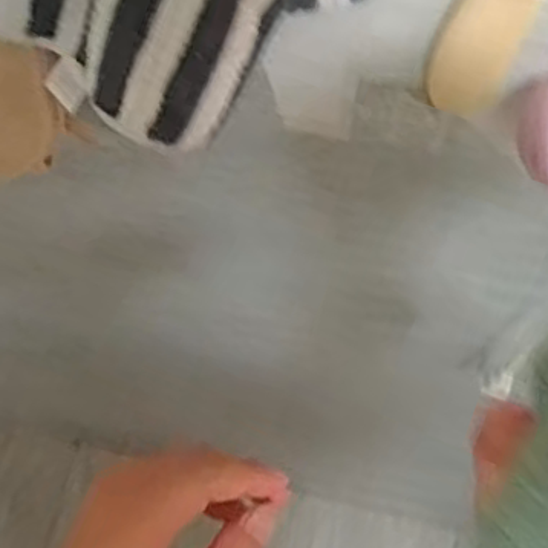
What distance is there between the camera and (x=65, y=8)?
0.426 metres

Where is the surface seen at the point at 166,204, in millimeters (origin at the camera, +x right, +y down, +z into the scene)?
(-105, -69, 845)

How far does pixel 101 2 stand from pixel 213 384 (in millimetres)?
743

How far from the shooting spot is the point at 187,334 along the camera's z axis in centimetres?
103.5

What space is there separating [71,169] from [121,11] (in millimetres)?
358

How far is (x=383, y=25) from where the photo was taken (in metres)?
0.558

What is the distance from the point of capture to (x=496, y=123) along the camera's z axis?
1.948 feet

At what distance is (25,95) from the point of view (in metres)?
0.525

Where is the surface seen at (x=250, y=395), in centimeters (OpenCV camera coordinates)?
(-3.0, 14.3, 108.4)

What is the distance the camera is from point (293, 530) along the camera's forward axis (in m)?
1.408

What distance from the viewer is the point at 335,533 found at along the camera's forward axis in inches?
55.26

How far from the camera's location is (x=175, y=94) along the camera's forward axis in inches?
16.01

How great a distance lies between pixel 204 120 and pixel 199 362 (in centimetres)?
66.9

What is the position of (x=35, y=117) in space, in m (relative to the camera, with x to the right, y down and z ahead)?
(-0.152, -0.100, 0.543)

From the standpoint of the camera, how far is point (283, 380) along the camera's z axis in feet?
3.455

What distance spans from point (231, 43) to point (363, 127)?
26.3 cm
